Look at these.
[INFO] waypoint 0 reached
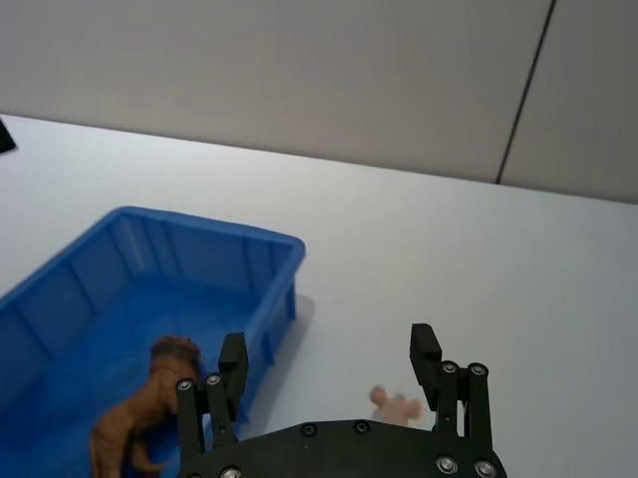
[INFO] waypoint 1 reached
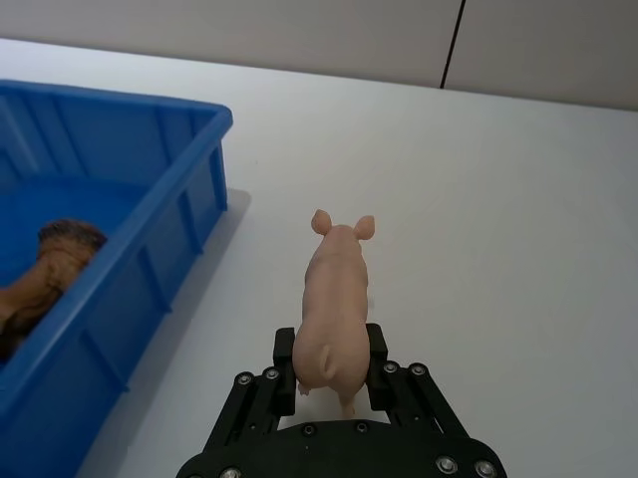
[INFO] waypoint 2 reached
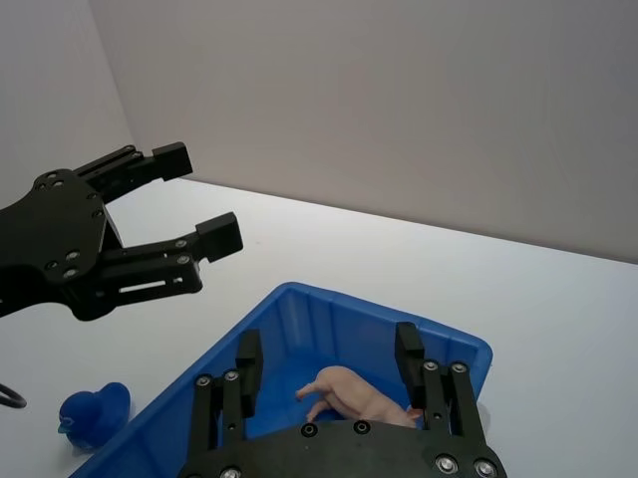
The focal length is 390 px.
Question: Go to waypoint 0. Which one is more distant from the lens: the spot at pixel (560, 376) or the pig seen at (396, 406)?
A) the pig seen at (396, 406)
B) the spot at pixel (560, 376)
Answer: B

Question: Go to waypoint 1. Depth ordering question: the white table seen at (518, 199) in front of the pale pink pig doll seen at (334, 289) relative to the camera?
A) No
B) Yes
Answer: A

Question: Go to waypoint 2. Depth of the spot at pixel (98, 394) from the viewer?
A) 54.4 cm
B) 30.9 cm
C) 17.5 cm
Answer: B

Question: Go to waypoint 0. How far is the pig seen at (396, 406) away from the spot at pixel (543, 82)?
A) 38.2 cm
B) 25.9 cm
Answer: A

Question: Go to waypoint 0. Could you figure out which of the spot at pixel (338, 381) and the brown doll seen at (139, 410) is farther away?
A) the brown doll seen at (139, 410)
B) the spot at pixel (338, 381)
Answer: B

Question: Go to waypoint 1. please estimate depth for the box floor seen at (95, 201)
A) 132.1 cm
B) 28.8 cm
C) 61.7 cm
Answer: B

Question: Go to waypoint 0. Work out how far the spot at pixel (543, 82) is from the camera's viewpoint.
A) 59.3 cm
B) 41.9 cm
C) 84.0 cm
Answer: B

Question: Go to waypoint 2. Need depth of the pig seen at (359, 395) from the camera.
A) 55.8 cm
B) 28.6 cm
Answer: B

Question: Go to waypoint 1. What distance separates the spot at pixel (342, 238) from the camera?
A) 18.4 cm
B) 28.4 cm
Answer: A

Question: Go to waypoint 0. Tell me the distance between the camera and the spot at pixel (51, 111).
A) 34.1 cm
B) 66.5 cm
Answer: B

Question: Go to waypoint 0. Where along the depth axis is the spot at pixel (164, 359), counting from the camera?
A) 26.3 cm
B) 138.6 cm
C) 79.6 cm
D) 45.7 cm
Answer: A

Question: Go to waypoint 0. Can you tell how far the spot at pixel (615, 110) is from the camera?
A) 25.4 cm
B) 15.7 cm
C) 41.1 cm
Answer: C

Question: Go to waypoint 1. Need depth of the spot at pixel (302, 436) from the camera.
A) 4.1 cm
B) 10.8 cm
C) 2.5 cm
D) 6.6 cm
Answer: B

